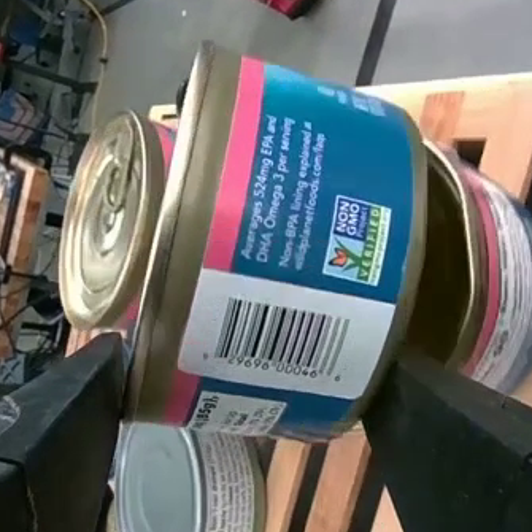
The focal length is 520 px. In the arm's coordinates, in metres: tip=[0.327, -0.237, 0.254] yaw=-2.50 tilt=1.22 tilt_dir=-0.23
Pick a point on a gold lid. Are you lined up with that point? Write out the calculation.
Gold lid: at (111, 299)
Going straight down, the gripper lands at: (490, 403)
Offset right in the picture ≈ -0.071 m
Offset up in the picture ≈ 0.038 m
Picture right, in the arm's axes = (cos(yaw), sin(yaw)) = (cos(-2.50), sin(-2.50)) = (-0.801, -0.598)
Picture up, in the arm's axes = (-sin(yaw), cos(yaw)) = (0.598, -0.801)
Move = offset right × picture right + offset up × picture up = -0.071 × (-0.801, -0.598) + 0.038 × (0.598, -0.801) = (0.080, 0.012) m
Goal = tip + move = (0.327, -0.237) + (0.080, 0.012) = (0.407, -0.225) m
Distance to move = √(0.080² + 0.012²) = 0.081 m
Lined up (within 0.02 m)? 0.081 ≥ 0.02, so no
